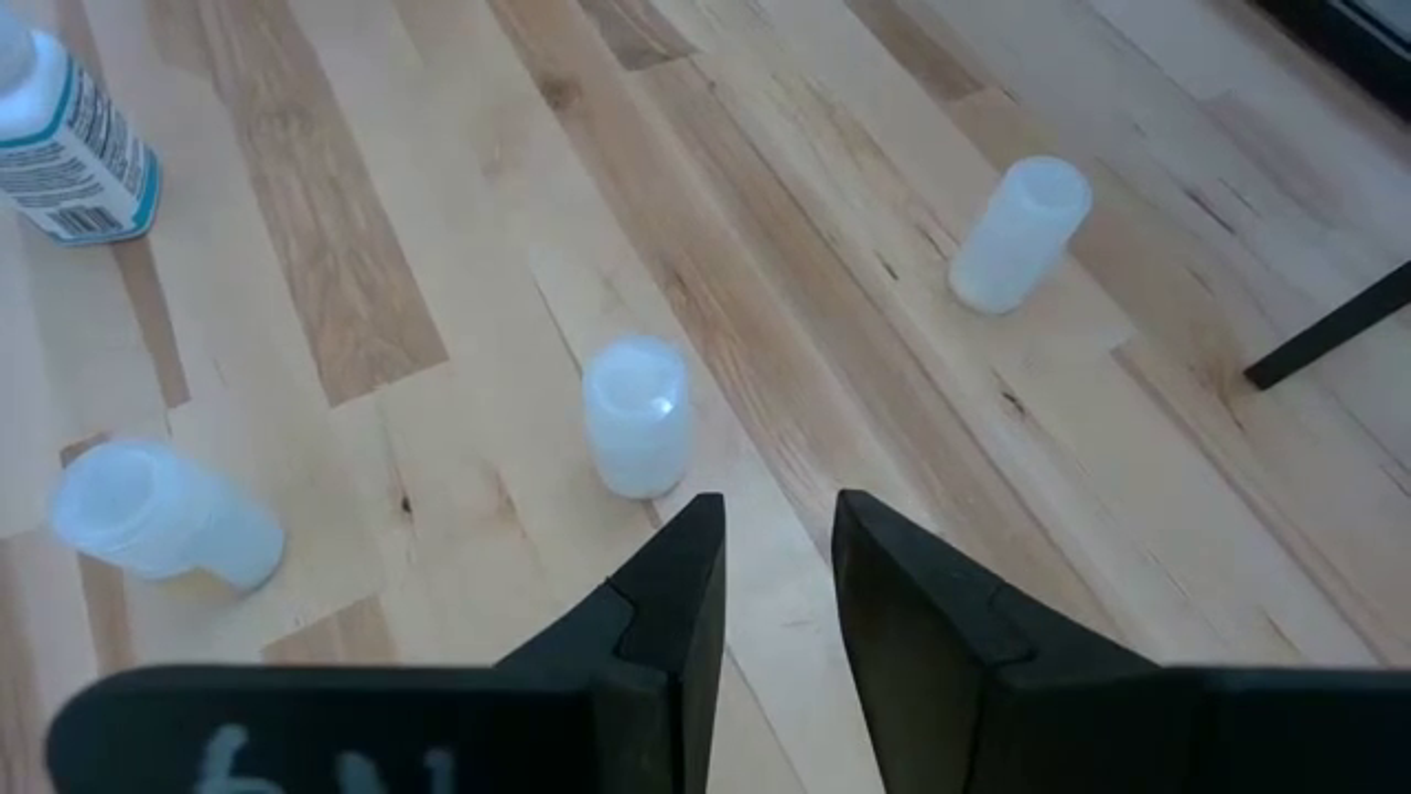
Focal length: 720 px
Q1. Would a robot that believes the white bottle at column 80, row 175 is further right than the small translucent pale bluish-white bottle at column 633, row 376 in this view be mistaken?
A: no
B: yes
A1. B

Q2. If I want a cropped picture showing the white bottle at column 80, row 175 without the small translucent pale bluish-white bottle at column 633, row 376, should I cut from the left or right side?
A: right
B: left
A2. A

